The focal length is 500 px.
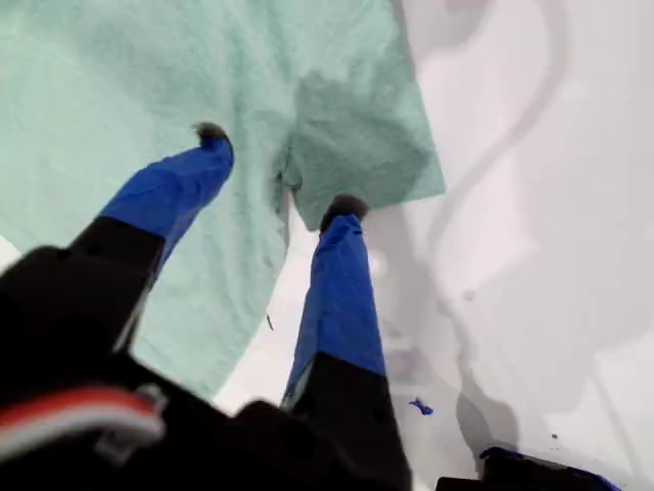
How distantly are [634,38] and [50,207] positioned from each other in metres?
0.365

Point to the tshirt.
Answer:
(124,83)

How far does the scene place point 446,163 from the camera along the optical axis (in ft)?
0.875

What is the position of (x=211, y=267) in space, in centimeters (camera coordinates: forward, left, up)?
(32.3, 7.2, -1.3)

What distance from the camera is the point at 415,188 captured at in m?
0.268

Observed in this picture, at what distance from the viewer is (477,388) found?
0.295 metres

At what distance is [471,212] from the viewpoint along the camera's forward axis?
0.883 ft

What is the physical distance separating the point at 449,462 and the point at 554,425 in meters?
0.068

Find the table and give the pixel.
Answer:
(531,205)

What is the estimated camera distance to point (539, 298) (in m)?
0.271

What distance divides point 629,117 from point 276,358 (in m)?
0.240

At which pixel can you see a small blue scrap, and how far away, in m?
(421, 407), 0.309 m

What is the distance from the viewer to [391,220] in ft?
0.921

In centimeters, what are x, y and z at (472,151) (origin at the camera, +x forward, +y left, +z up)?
(26.2, -7.8, 4.9)

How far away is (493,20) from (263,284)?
19.3cm

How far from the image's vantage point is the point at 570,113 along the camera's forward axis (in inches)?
9.59

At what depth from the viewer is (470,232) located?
27.2 cm
